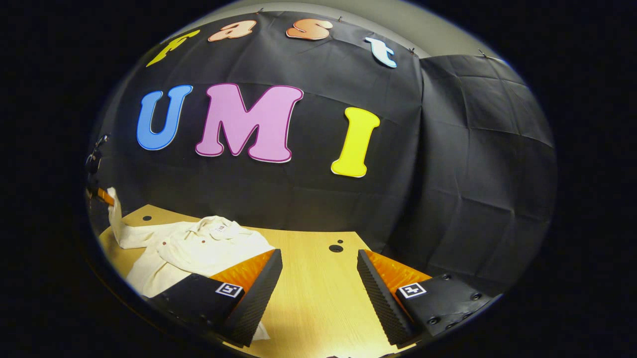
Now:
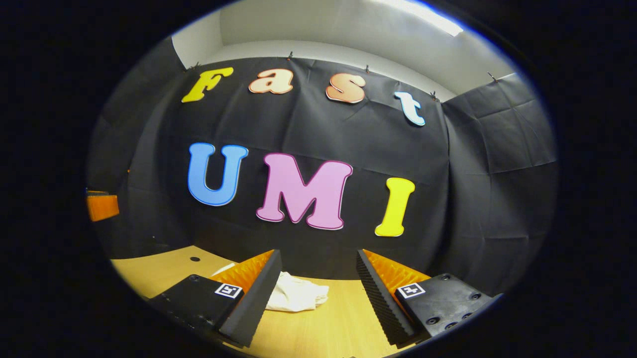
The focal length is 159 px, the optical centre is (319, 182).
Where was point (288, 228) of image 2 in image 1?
[229, 163]
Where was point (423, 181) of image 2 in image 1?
[390, 118]
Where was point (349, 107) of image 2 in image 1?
[309, 43]
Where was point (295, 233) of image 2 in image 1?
[237, 169]
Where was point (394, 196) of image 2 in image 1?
[354, 128]
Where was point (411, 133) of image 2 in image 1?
[379, 71]
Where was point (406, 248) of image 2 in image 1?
[370, 195]
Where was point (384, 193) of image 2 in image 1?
[342, 122]
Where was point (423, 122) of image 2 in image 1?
[394, 65]
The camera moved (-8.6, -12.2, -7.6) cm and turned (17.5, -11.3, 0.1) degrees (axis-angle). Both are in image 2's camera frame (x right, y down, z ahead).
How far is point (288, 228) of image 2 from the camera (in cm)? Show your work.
Same point in image 1: (229, 163)
Lens distortion: too large to triangulate
Depth ≈ 62.6 cm
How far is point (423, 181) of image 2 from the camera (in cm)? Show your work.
Same point in image 1: (390, 118)
Lens distortion: too large to triangulate
Depth ≈ 66.6 cm
